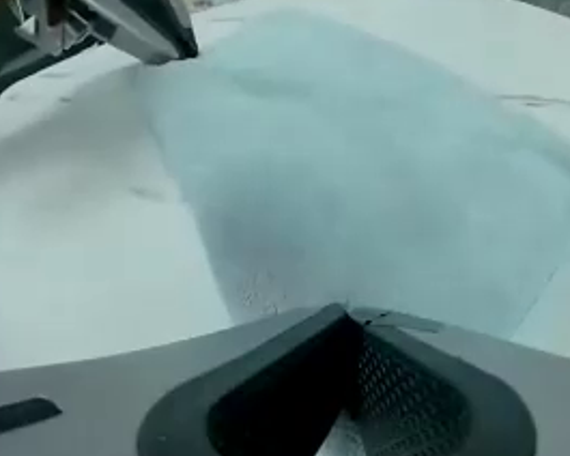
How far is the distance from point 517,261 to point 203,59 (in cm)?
30.6

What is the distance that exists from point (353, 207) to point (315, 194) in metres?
0.022

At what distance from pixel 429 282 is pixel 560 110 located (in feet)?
0.613

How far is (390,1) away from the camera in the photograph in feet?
1.169

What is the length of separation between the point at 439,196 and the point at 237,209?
0.344ft

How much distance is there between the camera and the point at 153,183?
199 millimetres

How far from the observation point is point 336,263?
144 millimetres

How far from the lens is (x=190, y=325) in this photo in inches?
5.56

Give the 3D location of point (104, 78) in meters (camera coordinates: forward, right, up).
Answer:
(0.313, -0.201, 0.149)

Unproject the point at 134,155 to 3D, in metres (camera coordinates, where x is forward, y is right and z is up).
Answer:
(0.220, -0.106, 0.046)

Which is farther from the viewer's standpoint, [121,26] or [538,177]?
[121,26]

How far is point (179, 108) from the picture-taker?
0.241 meters

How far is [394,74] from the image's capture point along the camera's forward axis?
0.742 feet

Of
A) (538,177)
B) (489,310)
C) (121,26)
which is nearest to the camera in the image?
(489,310)

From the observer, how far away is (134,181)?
0.204 meters

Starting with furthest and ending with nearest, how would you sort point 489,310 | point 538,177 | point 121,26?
point 121,26 → point 538,177 → point 489,310

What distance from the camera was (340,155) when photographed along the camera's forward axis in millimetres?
181

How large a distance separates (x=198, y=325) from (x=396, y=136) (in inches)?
5.81

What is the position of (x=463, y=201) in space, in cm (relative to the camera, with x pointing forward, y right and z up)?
(14.9, 9.0, 1.1)

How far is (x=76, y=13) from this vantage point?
216 millimetres

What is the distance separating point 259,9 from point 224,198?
0.344 meters

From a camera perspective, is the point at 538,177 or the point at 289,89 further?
the point at 289,89

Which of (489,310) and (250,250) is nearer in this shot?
(489,310)
